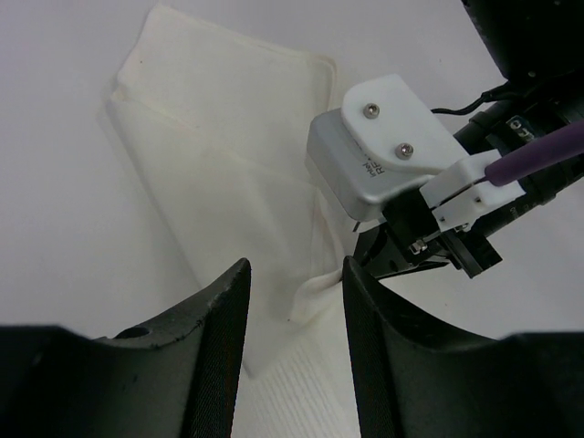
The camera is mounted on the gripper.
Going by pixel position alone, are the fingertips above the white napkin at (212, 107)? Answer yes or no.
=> No
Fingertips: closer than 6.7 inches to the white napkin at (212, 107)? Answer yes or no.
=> No
